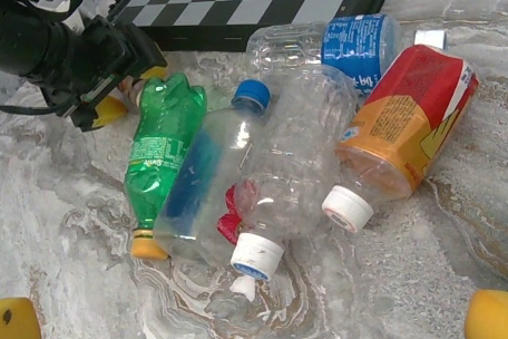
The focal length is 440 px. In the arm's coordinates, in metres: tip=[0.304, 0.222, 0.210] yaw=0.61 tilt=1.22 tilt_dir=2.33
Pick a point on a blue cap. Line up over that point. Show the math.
Blue cap: pixel (252, 89)
Spot straight below the gripper: below the picture
Error right in the picture ≈ -0.054 m
Error up in the picture ≈ 0.258 m
Picture right, in the arm's axes = (cos(yaw), sin(yaw)) = (cos(0.61), sin(0.61)) = (0.820, 0.573)
Picture up, in the arm's axes = (-sin(yaw), cos(yaw)) = (-0.573, 0.820)
Move = error right × picture right + error up × picture up = -0.054 × (0.820, 0.573) + 0.258 × (-0.573, 0.820) = (-0.192, 0.181) m
New position = tip + move = (0.304, 0.222) + (-0.192, 0.181) = (0.112, 0.403) m
Length of the move = √((-0.192)² + 0.181²) = 0.264 m
Lined up before moving (within 0.02 m)? 0.264 ≥ 0.02, so no
